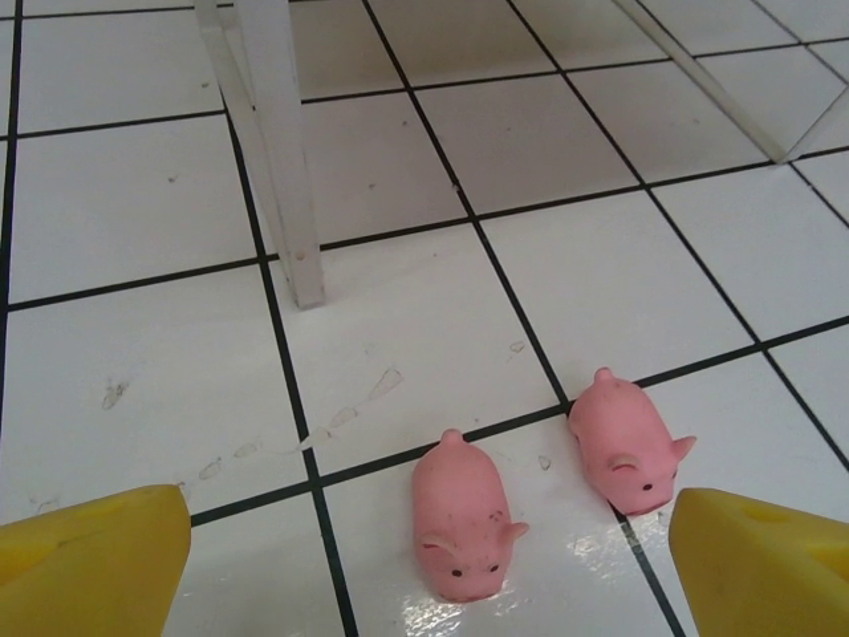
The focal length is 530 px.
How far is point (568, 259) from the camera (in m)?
0.25
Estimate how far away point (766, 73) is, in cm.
34.9
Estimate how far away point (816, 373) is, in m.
0.23
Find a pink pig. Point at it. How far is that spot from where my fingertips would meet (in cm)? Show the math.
Where the fingertips would meet: at (429, 512), depth ≈ 9.4 cm
Pink pig: at (464, 531), depth ≈ 15.4 cm
Ahead = object depth - fingertip depth = 15.4 - 9.4 = 6.0 cm
Right of the fingertips ≈ 1.1 cm
Down from the fingertips ≈ 2.8 cm
Distance = sqrt(ahead^2 + right^2 + down^2) = sqrt(6.0^2 + 1.1^2 + 2.8^2) = 6.7 cm
